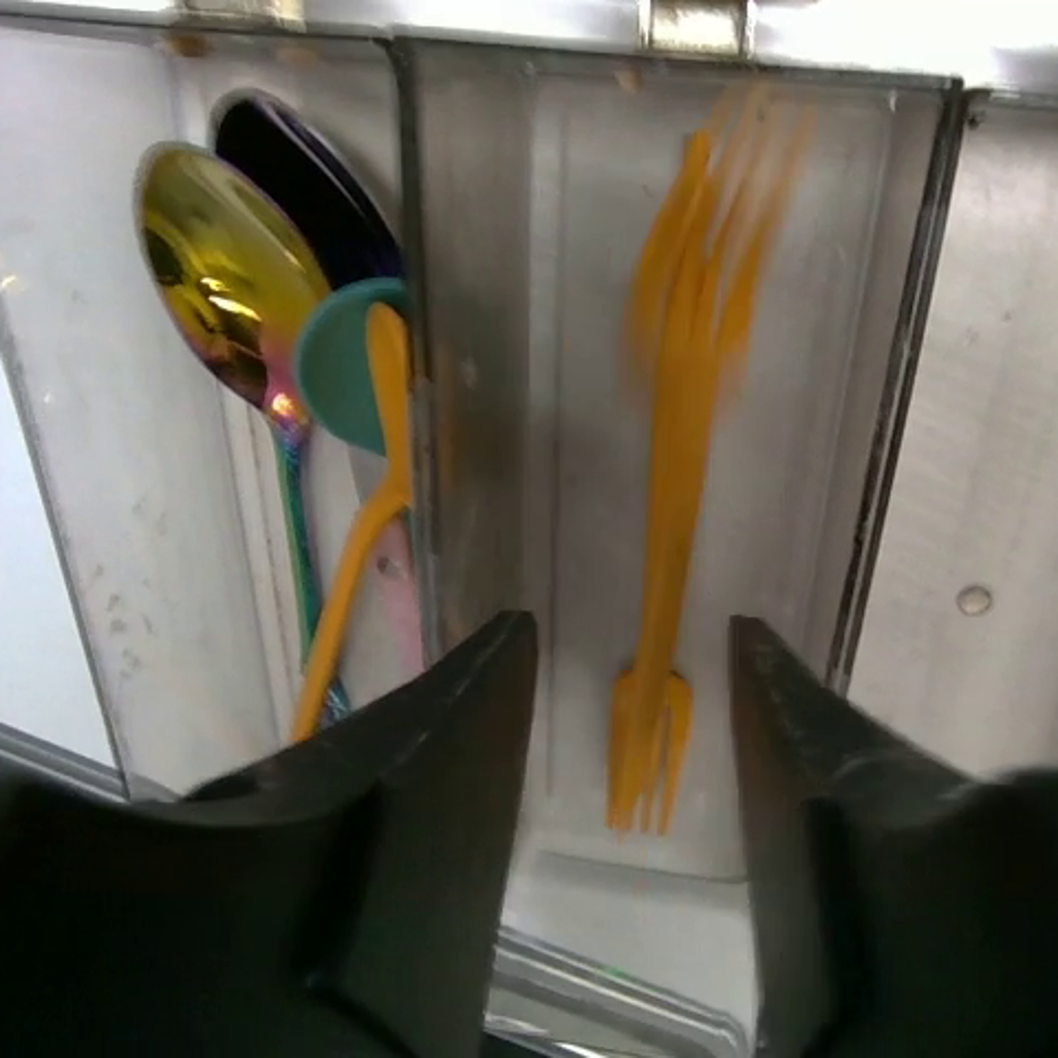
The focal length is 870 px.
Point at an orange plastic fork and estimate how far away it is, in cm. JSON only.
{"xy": [693, 303], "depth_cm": 19.2}
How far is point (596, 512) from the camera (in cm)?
21.8
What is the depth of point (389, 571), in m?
0.223
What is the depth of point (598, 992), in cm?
30.2
